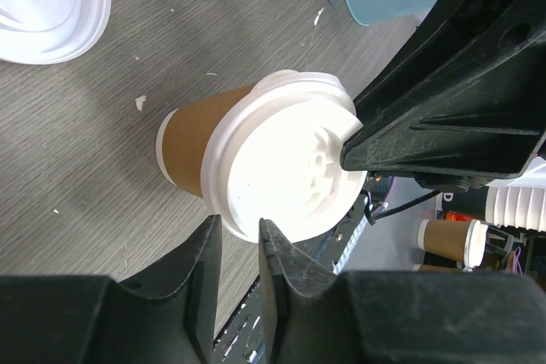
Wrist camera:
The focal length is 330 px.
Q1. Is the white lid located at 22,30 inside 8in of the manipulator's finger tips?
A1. Yep.

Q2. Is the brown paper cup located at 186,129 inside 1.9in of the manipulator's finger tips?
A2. Nope.

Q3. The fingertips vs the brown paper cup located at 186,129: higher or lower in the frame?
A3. Lower.

